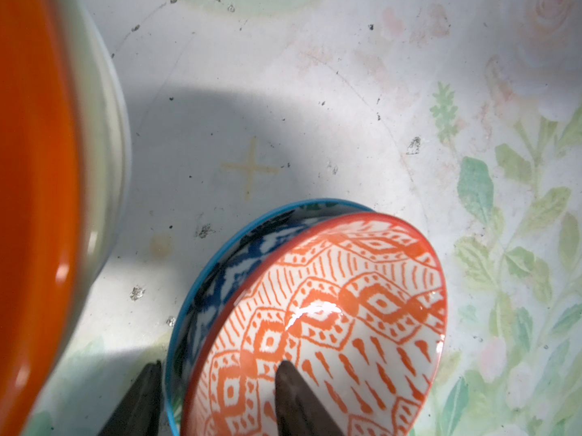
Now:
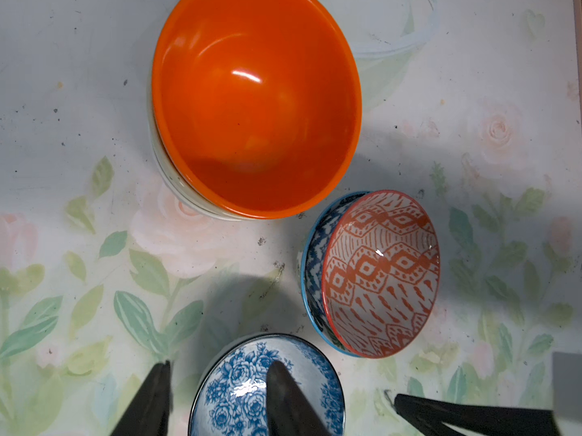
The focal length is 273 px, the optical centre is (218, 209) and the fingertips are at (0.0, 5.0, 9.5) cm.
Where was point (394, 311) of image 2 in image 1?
[364, 388]
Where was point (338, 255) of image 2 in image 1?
[268, 300]
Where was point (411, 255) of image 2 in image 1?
[394, 295]
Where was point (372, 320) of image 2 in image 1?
[329, 403]
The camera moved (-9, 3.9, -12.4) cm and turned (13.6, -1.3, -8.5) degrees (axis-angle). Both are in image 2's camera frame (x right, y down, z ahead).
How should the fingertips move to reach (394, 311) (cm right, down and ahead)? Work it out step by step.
Same point in image 1: (364, 388)
Lens distortion: small
Corrected for the turn = (364, 388) rotated by (-13.6, 1.3, 8.5) degrees = (367, 532)
Parallax in y = 532 - 311 = 221 px
Pixels from centre = 532 - 209 = 323 px
Depth = (focal length * move down - pixels from centre * move ahead) / parallax = (273 * 3.9 - 323 * (-12.4)) / 221 = (1064.7 - (-4005.2)) / 221 = 5069.9 / 221 = 22.9 cm
Right of the camera ≈ 14.8 cm
Down from the camera ≈ 8.0 cm
Offset = (right, down, depth) - fingertips = (14.8, 8.0, 22.9) - (0.0, 5.0, 9.5) = (14.8, 3.0, 13.4) cm
Between the fingers? no
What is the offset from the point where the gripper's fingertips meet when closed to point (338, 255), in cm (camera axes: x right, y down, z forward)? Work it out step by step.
Same point in image 1: (268, 300)
Lens distortion: small
Corrected for the turn = (268, 300) rotated by (-13.6, 1.3, 8.5) degrees = (260, 388)
Parallax in y = 388 - 255 = 133 px
Pixels from centre = 388 - 209 = 179 px
Depth = (focal length * move down - pixels from centre * move ahead) / parallax = (273 * 3.9 - 179 * (-12.4)) / 133 = (1064.7 - (-2219.6)) / 133 = 3284.3 / 133 = 24.7 cm
Right of the camera ≈ 10.9 cm
Down from the camera ≈ 3.9 cm
Offset = (right, down, depth) - fingertips = (10.9, 3.9, 24.7) - (0.0, 5.0, 9.5) = (10.9, -1.1, 15.2) cm
Between the fingers? no
